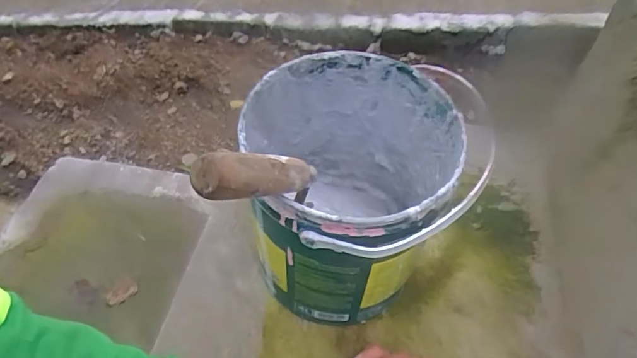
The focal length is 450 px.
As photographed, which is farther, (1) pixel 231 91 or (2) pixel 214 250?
(1) pixel 231 91

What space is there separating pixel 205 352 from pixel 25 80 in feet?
5.703

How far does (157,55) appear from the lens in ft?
5.473

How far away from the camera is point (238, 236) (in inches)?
19.68

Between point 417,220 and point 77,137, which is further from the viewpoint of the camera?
point 77,137

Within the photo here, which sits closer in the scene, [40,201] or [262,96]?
[262,96]

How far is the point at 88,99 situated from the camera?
1651 mm

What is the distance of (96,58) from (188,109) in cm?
52.9

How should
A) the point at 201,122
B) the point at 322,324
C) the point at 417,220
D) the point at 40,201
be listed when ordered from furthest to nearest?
the point at 201,122
the point at 40,201
the point at 322,324
the point at 417,220

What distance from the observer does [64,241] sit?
29.37 inches

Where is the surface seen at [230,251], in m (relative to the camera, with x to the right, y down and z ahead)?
(-0.095, 0.079, 0.490)

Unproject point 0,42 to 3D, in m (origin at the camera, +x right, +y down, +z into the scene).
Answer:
(-1.365, -0.586, 1.942)

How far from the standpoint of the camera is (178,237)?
75.5cm

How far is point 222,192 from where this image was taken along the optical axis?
227 mm

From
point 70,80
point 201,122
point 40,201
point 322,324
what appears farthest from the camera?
point 70,80

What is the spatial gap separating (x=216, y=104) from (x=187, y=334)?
3.909ft

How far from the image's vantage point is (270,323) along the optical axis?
1.479 ft

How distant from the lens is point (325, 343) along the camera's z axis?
0.437 meters

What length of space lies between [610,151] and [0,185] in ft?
5.199

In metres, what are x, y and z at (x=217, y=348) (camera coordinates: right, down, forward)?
(-0.095, 0.161, 0.429)

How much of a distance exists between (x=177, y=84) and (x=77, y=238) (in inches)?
38.28

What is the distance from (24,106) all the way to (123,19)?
0.487 metres

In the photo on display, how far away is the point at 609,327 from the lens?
37.6 cm
